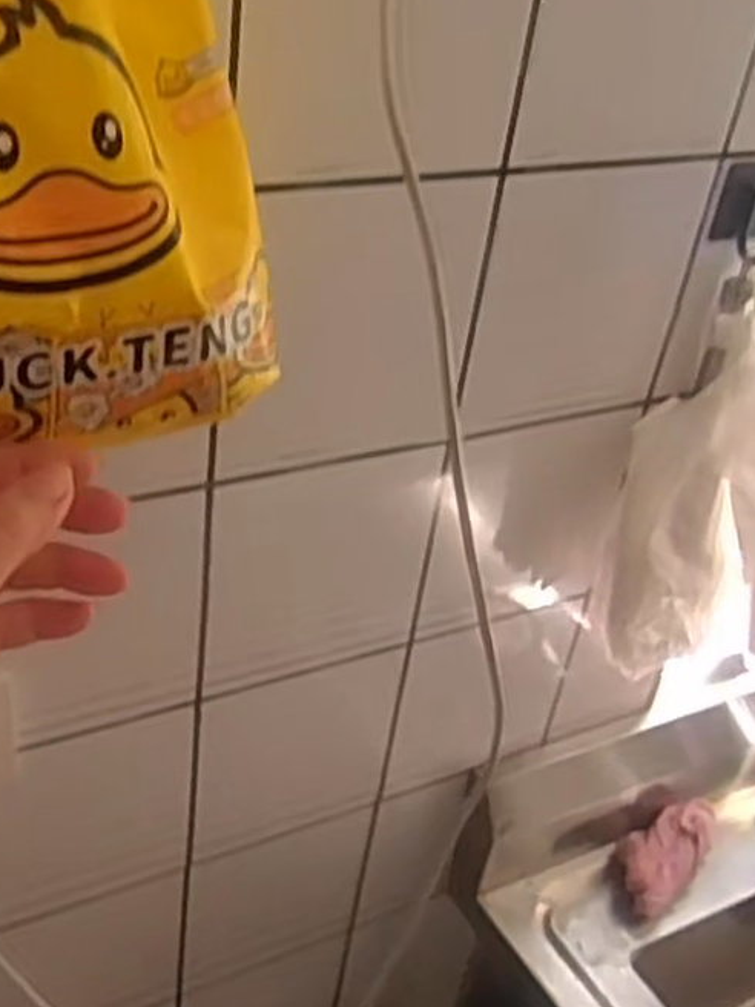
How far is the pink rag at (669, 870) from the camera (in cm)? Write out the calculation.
Edges: (616, 904), (712, 809)
Real size ≈ 11.2 cm
Apparent size = √((712 − 616)² + (904 − 809)²) = 135 px
Focal length ≈ 1090 px
Distance from the camera = focal length × real size ÷ apparent size = 1090 × 11.2 ÷ 135 = 90.4 cm
